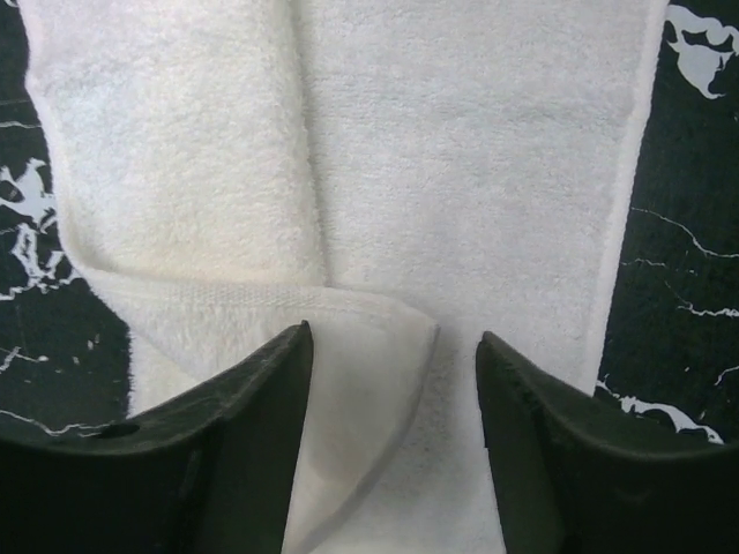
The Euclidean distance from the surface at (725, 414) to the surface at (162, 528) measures 7.5 in.
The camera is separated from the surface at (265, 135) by 6.3 in.
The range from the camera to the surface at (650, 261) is 6.6 in.
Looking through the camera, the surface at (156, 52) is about 6.2 in away.
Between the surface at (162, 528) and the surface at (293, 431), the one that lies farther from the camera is the surface at (293, 431).
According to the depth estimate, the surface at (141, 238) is 6.4 in from the camera.
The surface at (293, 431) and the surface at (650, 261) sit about 5.1 in from each other.
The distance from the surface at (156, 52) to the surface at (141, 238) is 2.3 in.
